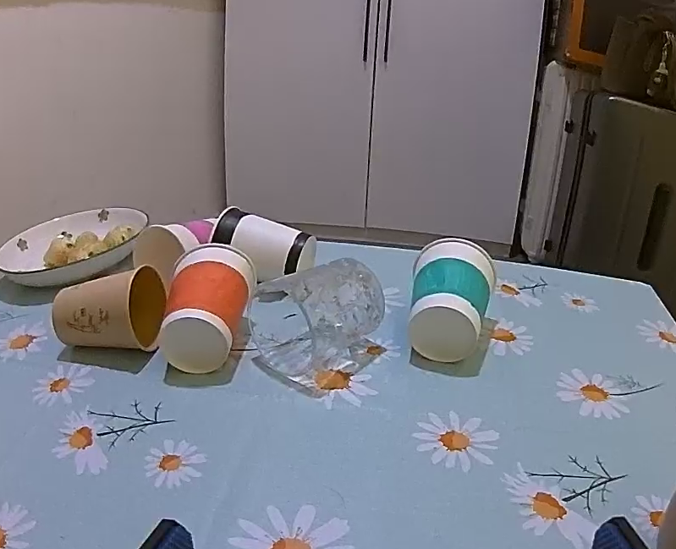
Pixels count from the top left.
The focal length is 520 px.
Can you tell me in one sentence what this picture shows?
Several paper cups, a clear patterned cup and a dish of food sit on a table with a light blue floral covering.

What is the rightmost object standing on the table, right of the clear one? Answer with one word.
Cup

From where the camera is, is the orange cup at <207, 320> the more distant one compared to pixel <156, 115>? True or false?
false

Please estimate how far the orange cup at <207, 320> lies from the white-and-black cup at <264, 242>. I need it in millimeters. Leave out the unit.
149

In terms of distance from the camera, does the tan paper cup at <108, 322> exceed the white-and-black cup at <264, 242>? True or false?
false

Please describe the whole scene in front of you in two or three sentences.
A table covered with a light blue, daisy-patterned cloth holds a group of cups, including banded paper cups, a tan one and a clear one lying on its side. A white dish with some pale, round food is at the left. Behind the table are a pale wall, a light-coloured cabinet with two doors and dark handles, and what looks like luggage on the right.

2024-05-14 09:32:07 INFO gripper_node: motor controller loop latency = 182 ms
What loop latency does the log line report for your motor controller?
182 ms

